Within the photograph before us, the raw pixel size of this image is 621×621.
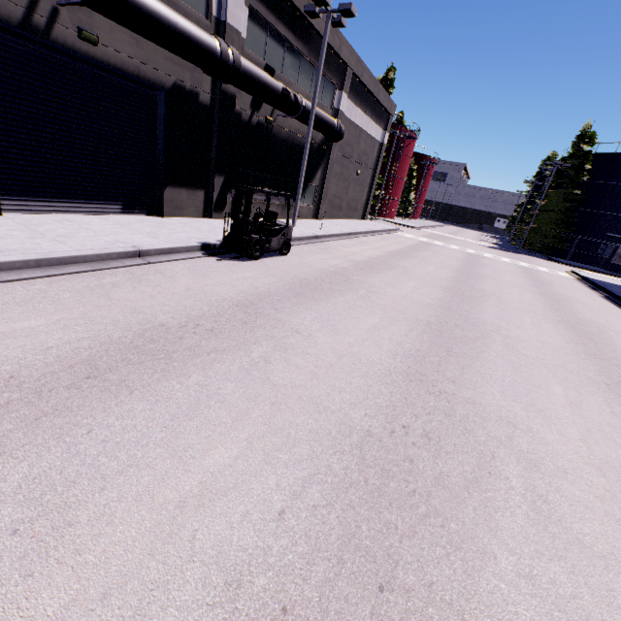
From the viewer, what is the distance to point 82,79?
30.1 feet

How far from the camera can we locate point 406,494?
10.3ft

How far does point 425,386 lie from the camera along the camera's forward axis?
16.7ft

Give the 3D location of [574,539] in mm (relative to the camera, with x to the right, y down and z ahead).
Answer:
(2571, 2232, 3020)

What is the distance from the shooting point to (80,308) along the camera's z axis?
5.26 metres

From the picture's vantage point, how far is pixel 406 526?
2812 mm

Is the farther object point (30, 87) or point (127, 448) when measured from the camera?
point (30, 87)

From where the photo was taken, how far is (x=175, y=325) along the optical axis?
5.34m

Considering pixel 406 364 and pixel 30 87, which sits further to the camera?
pixel 30 87

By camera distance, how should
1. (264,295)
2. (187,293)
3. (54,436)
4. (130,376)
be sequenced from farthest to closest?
(264,295) → (187,293) → (130,376) → (54,436)

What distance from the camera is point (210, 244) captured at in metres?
10.1

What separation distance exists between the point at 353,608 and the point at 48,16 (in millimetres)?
13220

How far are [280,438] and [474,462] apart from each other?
2.35 metres

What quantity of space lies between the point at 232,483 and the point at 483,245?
139ft

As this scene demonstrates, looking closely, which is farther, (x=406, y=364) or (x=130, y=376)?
(x=406, y=364)

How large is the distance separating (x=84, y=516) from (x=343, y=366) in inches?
145

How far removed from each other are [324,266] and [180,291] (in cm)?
593

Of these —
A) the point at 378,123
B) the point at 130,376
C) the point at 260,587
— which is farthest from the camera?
the point at 378,123

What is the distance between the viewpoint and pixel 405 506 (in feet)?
9.85

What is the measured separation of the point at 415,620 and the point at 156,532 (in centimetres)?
199

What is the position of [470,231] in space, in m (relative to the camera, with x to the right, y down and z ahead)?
(35.34, -17.51, 68.75)

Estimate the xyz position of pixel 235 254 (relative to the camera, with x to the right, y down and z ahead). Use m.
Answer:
(-2.55, -1.89, 10.52)

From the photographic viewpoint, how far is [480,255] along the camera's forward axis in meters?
25.7
